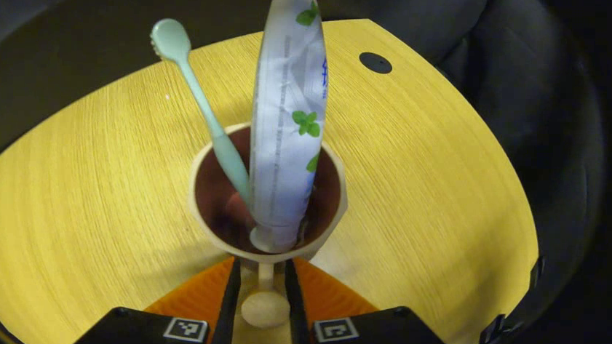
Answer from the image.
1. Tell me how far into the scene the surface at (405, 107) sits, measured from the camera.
12.6in.
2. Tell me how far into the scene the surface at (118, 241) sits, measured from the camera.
6.8in.
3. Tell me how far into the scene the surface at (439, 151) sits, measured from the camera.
11.7in.
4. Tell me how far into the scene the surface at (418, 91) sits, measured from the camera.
13.5in.
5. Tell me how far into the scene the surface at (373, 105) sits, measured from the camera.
12.1in.
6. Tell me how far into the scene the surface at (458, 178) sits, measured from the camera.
11.3in.
